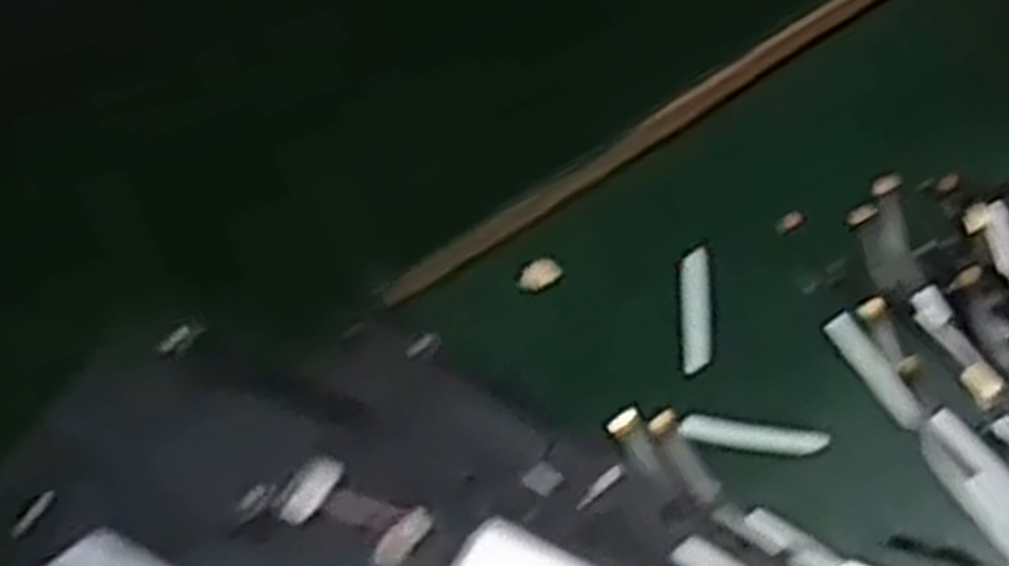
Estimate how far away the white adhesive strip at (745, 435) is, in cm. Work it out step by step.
Edge pixels: (679, 426), (827, 447)
Real size ≈ 3.3 cm
Size in the image = sqrt((827 - 679)^2 + (447 - 426)^2) = 149 px
Focal length ≈ 1410 px
Depth = focal length * real size / size in the image = 1410 * 3.3 / 149 = 31.2 cm
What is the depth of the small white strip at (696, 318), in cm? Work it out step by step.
Edge pixels: (692, 249), (697, 373)
Real size ≈ 2.9 cm
Size in the image = sqrt((697 - 692)^2 + (373 - 249)^2) = 124 px
Depth = focal length * real size / size in the image = 1410 * 2.9 / 124 = 33.0 cm
